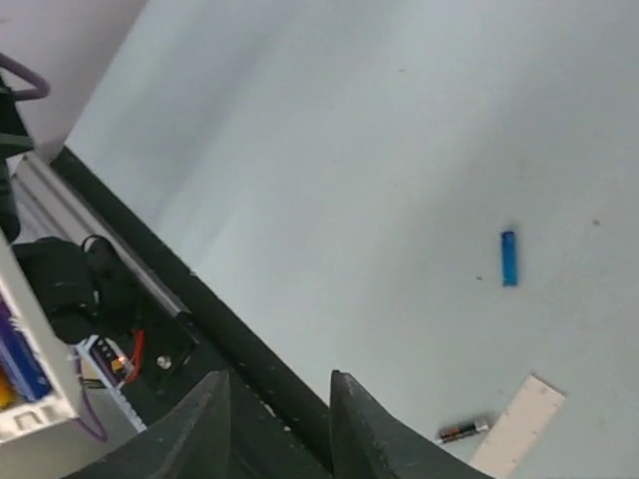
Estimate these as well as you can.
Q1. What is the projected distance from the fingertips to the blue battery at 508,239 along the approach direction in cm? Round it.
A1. ~24 cm

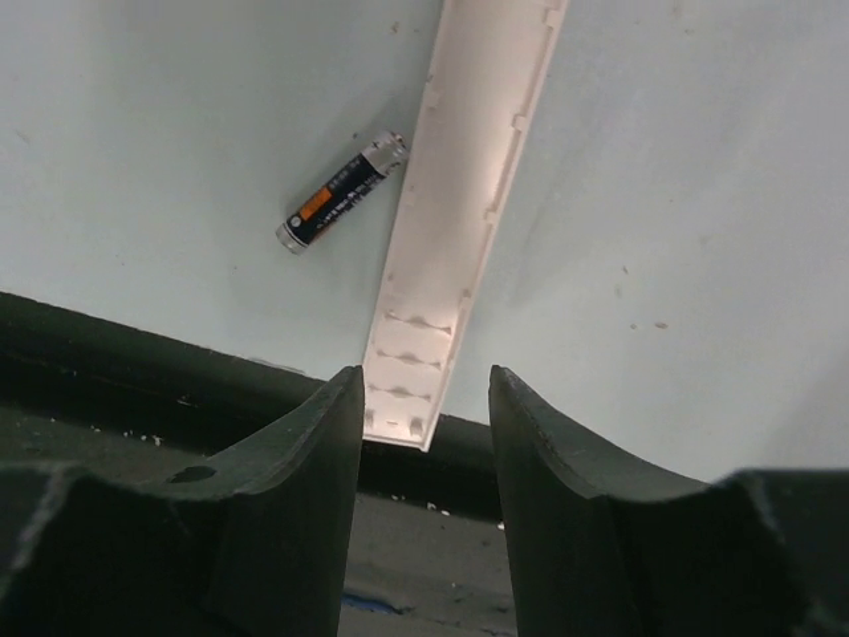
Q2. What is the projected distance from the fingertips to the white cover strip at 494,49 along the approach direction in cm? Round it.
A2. ~6 cm

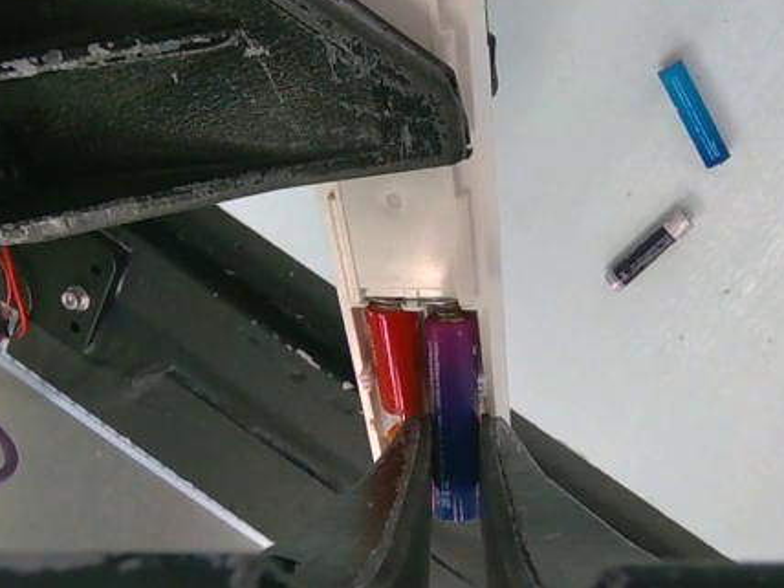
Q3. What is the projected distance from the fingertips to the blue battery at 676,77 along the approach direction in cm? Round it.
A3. ~17 cm

